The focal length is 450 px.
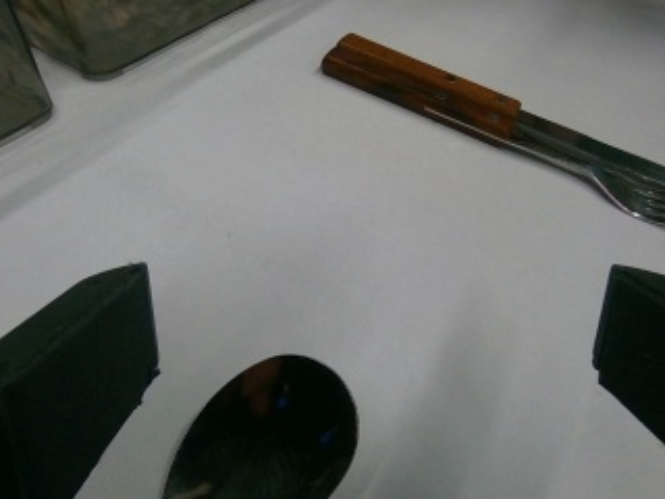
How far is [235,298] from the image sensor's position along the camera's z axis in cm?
14.5

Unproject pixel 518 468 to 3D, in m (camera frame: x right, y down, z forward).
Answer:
(0.051, 0.060, 0.122)

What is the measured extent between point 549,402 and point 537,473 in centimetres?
2.2

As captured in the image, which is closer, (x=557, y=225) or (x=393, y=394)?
(x=393, y=394)

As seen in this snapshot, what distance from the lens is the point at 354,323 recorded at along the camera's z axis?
14.4 centimetres

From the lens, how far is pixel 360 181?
185 mm

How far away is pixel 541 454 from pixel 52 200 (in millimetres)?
179

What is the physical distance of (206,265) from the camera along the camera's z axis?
5.97 inches

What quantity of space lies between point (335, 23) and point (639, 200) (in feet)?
0.62

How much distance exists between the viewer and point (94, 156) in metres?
0.18

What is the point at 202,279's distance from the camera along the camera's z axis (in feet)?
0.48

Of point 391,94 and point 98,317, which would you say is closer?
point 98,317

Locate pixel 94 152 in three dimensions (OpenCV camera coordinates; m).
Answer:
(-0.094, -0.038, 0.178)

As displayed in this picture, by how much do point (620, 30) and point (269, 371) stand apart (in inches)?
13.73

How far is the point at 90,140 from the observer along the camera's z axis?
0.18m

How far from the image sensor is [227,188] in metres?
0.17

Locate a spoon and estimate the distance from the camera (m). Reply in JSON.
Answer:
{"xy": [264, 437], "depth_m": 0.105}

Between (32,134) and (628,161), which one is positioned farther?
(628,161)
